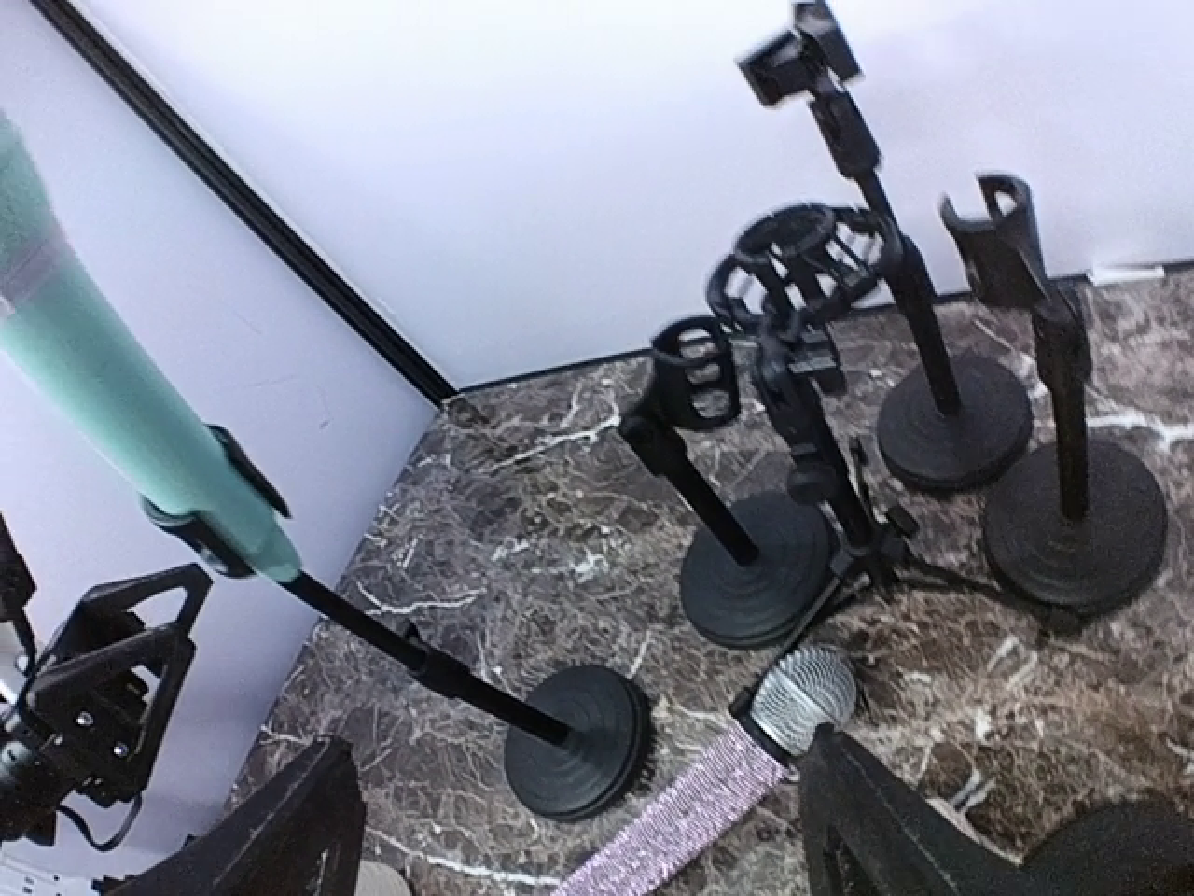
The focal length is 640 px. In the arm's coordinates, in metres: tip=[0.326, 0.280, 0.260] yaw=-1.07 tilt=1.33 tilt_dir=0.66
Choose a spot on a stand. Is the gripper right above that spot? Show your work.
Stand: at (1075, 521)
Going straight down, the gripper lands at: (881, 882)
Offset right in the image ~ 0.157 m
Offset up in the image ~ 0.137 m
Image right, in the arm's axes = (cos(yaw), sin(yaw)) = (cos(-1.07), sin(-1.07)) = (0.480, -0.877)
Image up, in the arm's axes = (-sin(yaw), cos(yaw)) = (0.877, 0.480)
Move = offset right * image right + offset up * image up = 0.157 * (0.480, -0.877) + 0.137 * (0.877, 0.480) = (0.196, -0.072) m
Goal = tip + move = (0.326, 0.280) + (0.196, -0.072) = (0.522, 0.208) m
Length of the move = sqrt(0.196**2 + (-0.072)**2) = 0.209 m
Lined up (within 0.02 m)? 0.209 >= 0.02, so no
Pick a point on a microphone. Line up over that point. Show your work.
Microphone: at (806, 691)
Going straight down, the gripper lands at: (881, 882)
Offset right in the image ~ -0.009 m
Offset up in the image ~ 0.097 m
Image right, in the arm's axes = (cos(yaw), sin(yaw)) = (cos(-1.07), sin(-1.07)) = (0.480, -0.877)
Image up, in the arm's axes = (-sin(yaw), cos(yaw)) = (0.877, 0.480)
Move = offset right * image right + offset up * image up = -0.009 * (0.480, -0.877) + 0.097 * (0.877, 0.480) = (0.081, 0.054) m
Goal = tip + move = (0.326, 0.280) + (0.081, 0.054) = (0.407, 0.334) m
Length of the move = sqrt(0.081**2 + 0.054**2) = 0.097 m
Already lined up (within 0.02 m)? 0.097 >= 0.02, so no
